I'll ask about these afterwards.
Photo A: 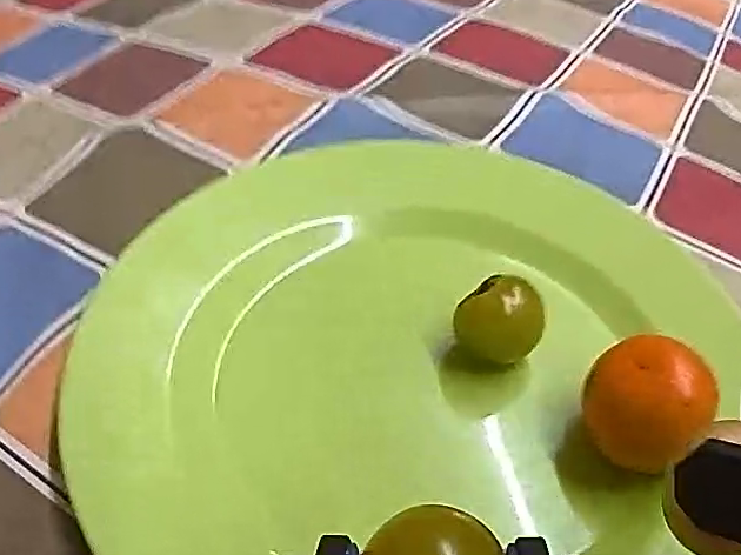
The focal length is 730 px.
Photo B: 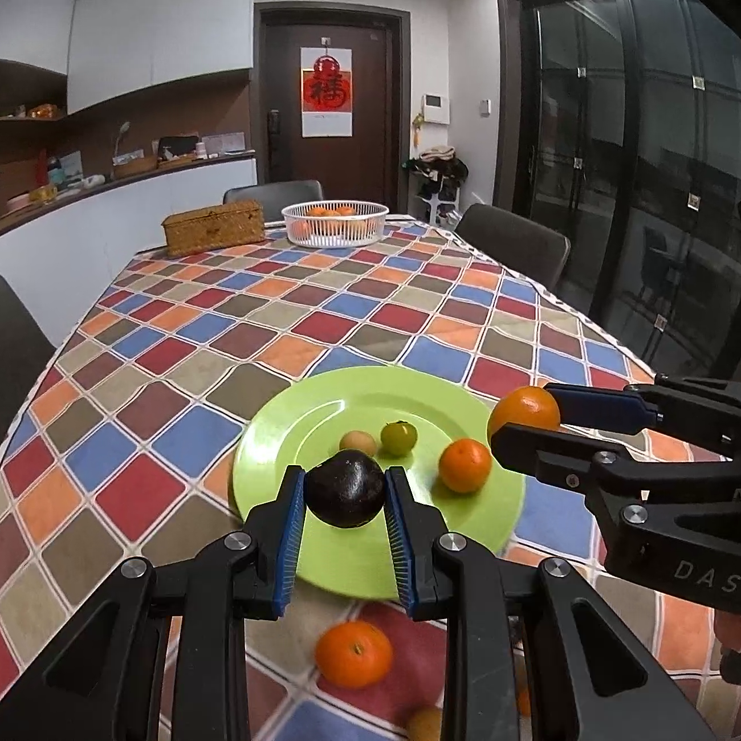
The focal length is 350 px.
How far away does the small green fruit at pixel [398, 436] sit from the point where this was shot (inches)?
10.3 inches
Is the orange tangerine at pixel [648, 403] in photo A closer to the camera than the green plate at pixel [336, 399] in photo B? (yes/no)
yes
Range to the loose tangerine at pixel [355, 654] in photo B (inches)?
5.4 inches
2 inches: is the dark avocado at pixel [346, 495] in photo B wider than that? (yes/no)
no
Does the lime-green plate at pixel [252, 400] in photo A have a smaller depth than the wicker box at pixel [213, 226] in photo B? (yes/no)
yes
